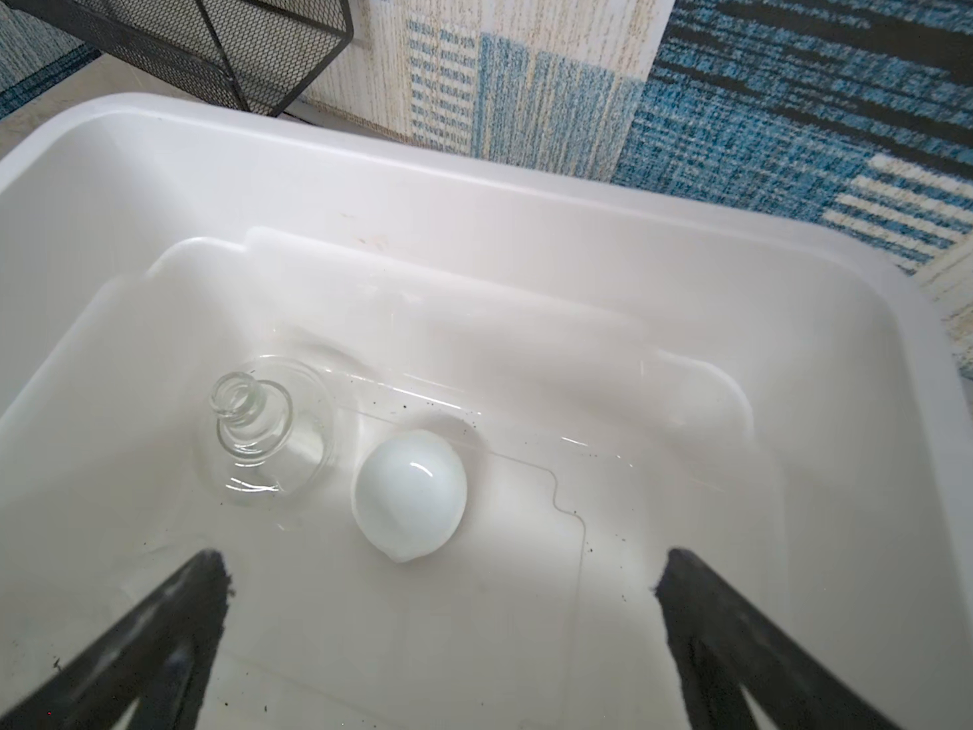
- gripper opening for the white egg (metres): 0.068
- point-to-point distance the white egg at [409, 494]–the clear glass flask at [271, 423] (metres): 0.092
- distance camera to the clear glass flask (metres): 0.228
